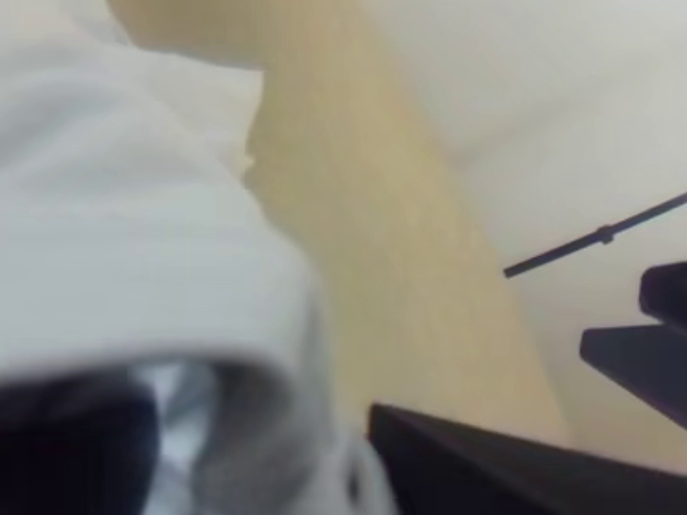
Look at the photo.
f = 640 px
From where the camera is, is the point at column 422, row 366 the more distant one compared to the point at column 426, row 28?
[1] Yes
[2] No
[2]
Estimate the distance that separates the point at column 549, row 206 and the point at column 422, row 366.
[1] 2.59 m
[2] 1.36 m
[2]
Between the point at column 455, row 91 and the point at column 479, row 35, what's the distance?
[1] 0.15 m
[2] 0.10 m
[1]
